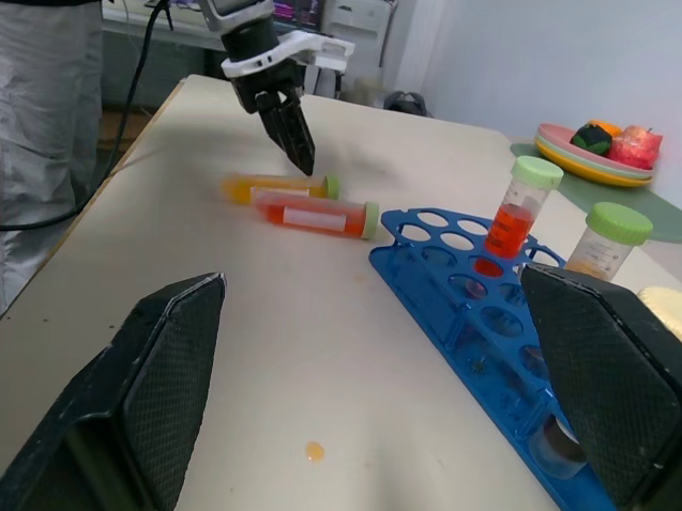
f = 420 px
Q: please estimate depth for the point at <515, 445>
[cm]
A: 24.1
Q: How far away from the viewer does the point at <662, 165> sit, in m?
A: 0.689
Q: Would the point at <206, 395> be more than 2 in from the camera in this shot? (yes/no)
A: yes
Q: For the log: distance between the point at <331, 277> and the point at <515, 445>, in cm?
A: 17.2
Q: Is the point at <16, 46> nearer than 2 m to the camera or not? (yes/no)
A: yes
